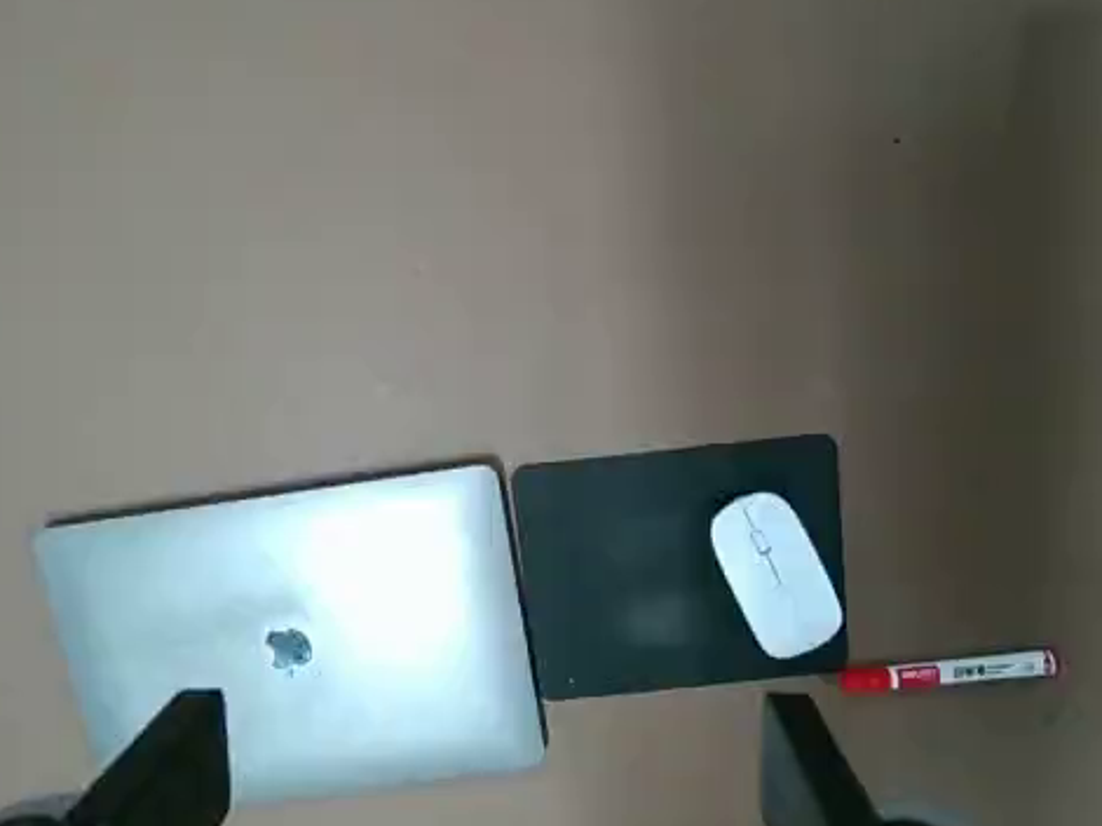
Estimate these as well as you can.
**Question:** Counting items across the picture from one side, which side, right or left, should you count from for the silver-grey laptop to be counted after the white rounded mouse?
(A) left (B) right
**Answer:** B

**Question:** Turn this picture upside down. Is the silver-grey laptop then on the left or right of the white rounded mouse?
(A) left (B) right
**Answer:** B

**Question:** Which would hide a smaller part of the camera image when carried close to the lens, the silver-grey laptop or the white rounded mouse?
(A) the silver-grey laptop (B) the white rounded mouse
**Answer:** B

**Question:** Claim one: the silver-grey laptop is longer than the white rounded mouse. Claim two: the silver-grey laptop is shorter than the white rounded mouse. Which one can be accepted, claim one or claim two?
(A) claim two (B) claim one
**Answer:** B

